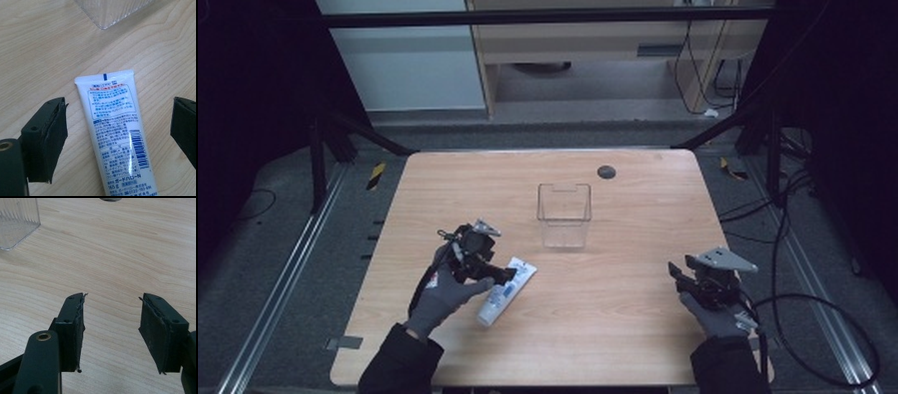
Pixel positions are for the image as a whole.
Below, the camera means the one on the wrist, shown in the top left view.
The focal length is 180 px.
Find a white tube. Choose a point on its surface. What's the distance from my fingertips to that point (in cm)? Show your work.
Where the fingertips would meet: at (115, 111), depth ≈ 11.4 cm
White tube: at (115, 136), depth ≈ 14.9 cm
Ahead = object depth − fingertip depth = 14.9 − 11.4 = 3.5 cm
Right of the fingertips ≈ 0.3 cm
Down from the fingertips ≈ 2.4 cm
Total distance = √(ahead² + right² + down²) = √(3.5² + 0.3² + 2.4²) = 4.3 cm
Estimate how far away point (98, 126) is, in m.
0.156
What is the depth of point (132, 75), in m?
0.189
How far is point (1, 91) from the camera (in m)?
0.180
